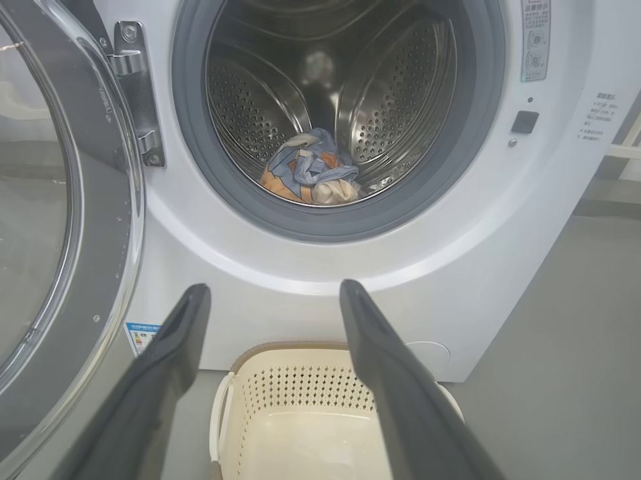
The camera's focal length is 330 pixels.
**Question:** How far back from the lens is the spot at pixel (348, 244)? Round it. Say it as you would aloud.
**Answer:** forty-two centimetres

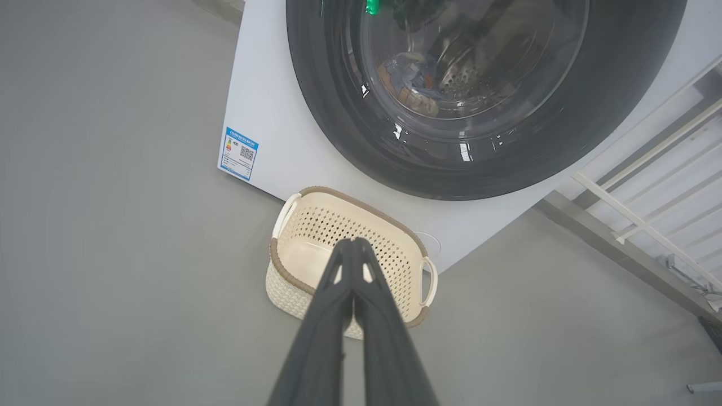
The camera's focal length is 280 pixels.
**Question:** How far back from the lens is the spot at pixel (127, 144)? Round it. Say it as you would aloud.
**Answer:** fifty-three centimetres

